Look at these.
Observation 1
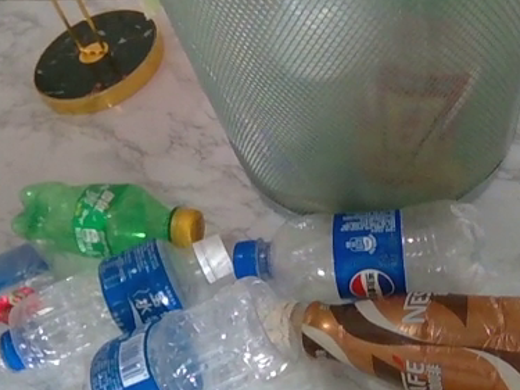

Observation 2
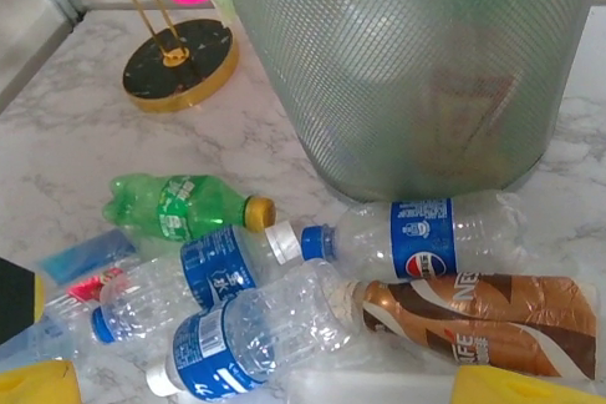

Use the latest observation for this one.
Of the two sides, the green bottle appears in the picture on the left.
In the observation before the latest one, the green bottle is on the left.
